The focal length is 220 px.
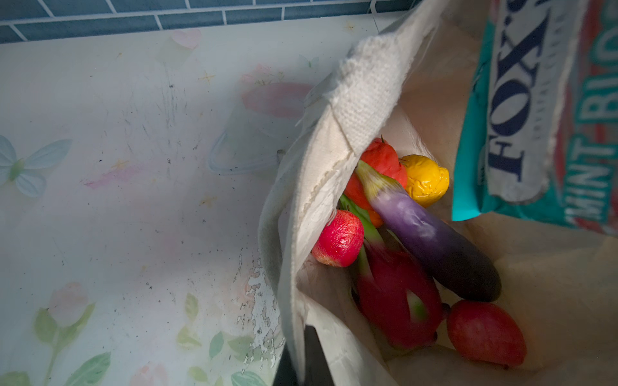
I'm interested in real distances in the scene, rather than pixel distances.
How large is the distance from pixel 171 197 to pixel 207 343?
194 millimetres

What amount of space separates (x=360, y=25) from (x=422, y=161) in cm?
43.0

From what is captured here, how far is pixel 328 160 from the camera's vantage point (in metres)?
0.094

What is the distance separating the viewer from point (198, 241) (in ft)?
0.997

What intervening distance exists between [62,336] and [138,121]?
289mm

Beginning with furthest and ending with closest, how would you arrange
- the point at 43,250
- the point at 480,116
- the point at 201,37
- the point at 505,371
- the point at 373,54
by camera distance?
the point at 201,37 → the point at 43,250 → the point at 505,371 → the point at 480,116 → the point at 373,54

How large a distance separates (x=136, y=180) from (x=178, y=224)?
9.1cm

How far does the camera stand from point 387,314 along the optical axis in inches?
7.55

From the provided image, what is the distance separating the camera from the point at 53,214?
29.0cm

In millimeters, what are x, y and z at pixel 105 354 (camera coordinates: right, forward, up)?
(-229, 253, -156)

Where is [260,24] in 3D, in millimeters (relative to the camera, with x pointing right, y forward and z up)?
(-83, 449, 362)

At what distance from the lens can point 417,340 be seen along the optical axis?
0.604ft

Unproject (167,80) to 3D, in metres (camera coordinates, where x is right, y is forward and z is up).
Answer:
(-0.233, 0.378, 0.214)

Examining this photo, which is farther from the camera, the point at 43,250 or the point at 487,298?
the point at 43,250

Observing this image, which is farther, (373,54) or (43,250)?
(43,250)

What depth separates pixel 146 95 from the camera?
364mm

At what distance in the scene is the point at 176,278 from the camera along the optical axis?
0.286 meters

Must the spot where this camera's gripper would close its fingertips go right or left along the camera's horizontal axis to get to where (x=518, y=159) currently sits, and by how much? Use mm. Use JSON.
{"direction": "right", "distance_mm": 96}

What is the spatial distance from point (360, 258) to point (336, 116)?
0.153 metres

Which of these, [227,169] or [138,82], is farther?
[138,82]

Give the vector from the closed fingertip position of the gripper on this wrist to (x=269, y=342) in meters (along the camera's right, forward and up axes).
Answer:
(-0.040, 0.185, -0.107)

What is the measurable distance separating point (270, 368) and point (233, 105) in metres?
0.380

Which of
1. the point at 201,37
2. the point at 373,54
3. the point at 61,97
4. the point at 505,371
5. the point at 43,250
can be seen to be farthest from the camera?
the point at 201,37

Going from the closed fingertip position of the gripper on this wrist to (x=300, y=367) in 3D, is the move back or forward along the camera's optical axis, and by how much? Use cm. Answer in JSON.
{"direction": "back", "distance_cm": 2.6}

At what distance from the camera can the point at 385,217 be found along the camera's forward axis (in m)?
0.202

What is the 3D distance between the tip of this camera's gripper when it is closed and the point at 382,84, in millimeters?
107

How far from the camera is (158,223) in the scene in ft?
0.998
